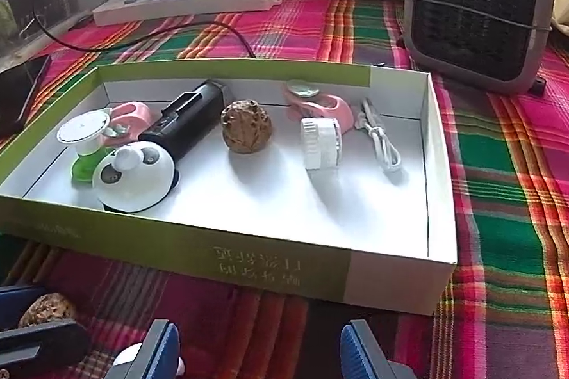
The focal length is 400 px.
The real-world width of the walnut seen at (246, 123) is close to 2.7 cm.
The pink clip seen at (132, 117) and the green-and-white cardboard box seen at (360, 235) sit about 15.6 cm from each other.
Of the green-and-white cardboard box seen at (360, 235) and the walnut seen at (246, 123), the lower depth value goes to the green-and-white cardboard box.
